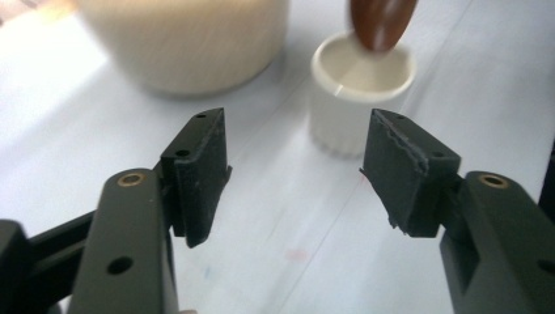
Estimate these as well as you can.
(1) Pixel (240, 149) and pixel (491, 182): which one is nearer to the camera?
Solution: Closer: pixel (491, 182)
(2) Estimate how far from the lens pixel (456, 187) is. In cm, please.
Solution: 8.0 cm or so.
(3) Does pixel (439, 34) or the small white cup near (361, 72) sit farther from the camera?
Solution: It's pixel (439, 34).
(4) How far does the camera sit from pixel (405, 64) (cm)?
Solution: Its depth is about 18.0 cm.
(5) Compare pixel (330, 126) with pixel (22, 101): which one is closer to the camera?
Solution: I'd say pixel (330, 126).
(6) How far is pixel (456, 187) located from the small white cup near (361, 72) (cm)?
Solution: About 15.1 cm, straight-line.
